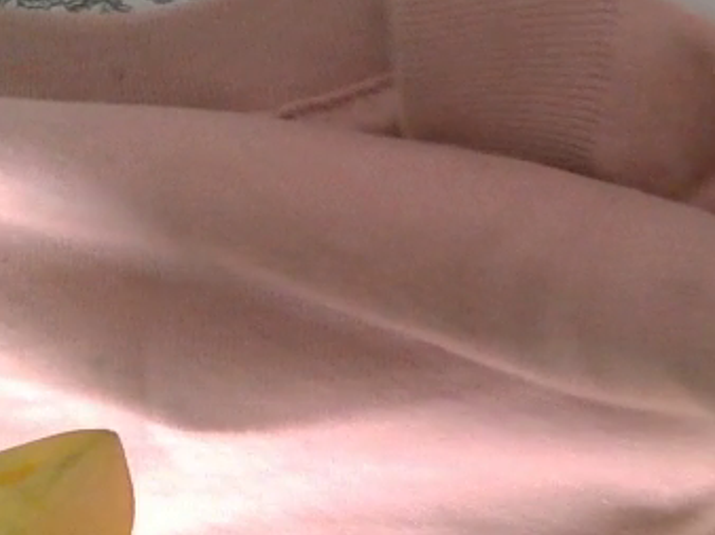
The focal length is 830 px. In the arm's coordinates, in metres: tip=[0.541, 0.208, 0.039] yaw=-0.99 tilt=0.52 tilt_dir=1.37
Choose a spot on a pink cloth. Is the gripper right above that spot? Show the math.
Pink cloth: at (422, 240)
Spot straight below the gripper: (457, 432)
Offset right in the picture ~ -0.003 m
Offset up in the picture ~ 0.025 m
Picture right, in the arm's axes = (cos(yaw), sin(yaw)) = (cos(-0.99), sin(-0.99)) = (0.549, -0.836)
Picture up, in the arm's axes = (-sin(yaw), cos(yaw)) = (0.836, 0.549)
Move = offset right * picture right + offset up * picture up = -0.003 * (0.549, -0.836) + 0.025 * (0.836, 0.549) = (0.019, 0.016) m
Goal = tip + move = (0.541, 0.208) + (0.019, 0.016) = (0.560, 0.224) m
Length of the move = sqrt(0.019**2 + 0.016**2) = 0.025 m
Lined up (within 0.02 m)? 0.025 >= 0.02, so no
